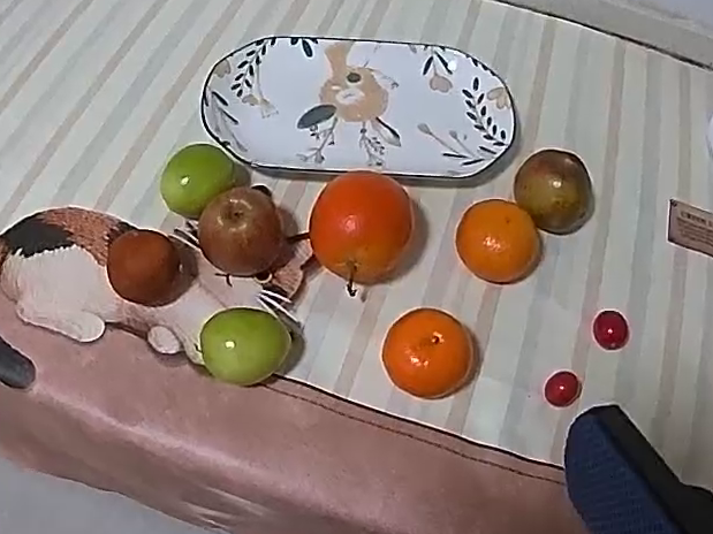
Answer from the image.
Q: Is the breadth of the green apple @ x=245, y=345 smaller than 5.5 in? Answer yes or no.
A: Yes
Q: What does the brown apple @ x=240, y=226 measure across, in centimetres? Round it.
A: 6 cm
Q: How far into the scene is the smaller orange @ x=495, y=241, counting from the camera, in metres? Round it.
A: 0.50 m
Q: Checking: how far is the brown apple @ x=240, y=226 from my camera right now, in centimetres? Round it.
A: 50 cm
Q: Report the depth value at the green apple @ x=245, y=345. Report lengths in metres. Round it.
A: 0.47 m
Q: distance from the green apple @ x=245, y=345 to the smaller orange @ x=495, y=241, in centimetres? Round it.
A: 20 cm
